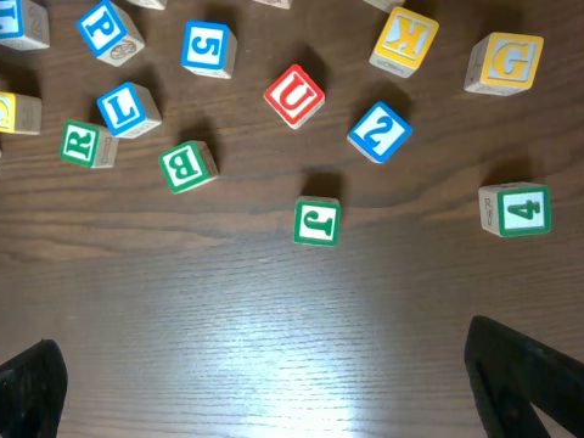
the block at pixel 410,29 above/below tool axis (wrist cam): Up: 7.6 centimetres
the block at pixel 410,29 lateral offset from jaws: Right: 9.7 centimetres
end effector approach offset of the block at pixel 410,29: 19.7 centimetres
